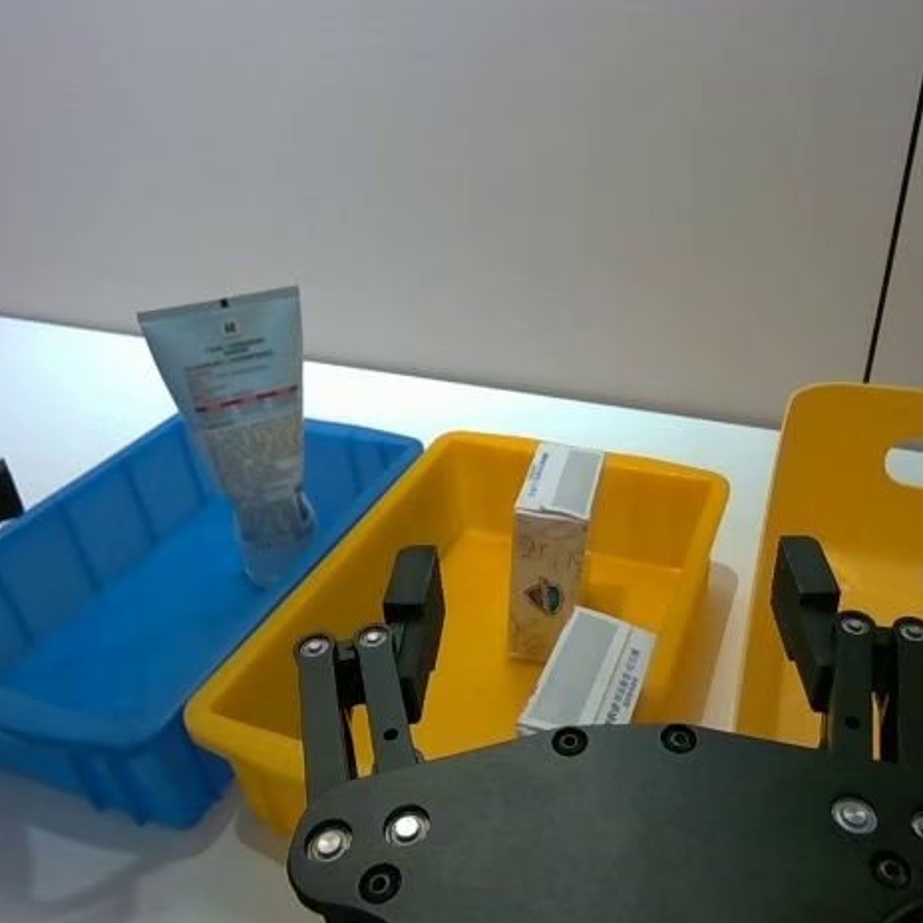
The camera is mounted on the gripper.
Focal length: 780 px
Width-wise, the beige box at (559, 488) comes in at 0.032m.
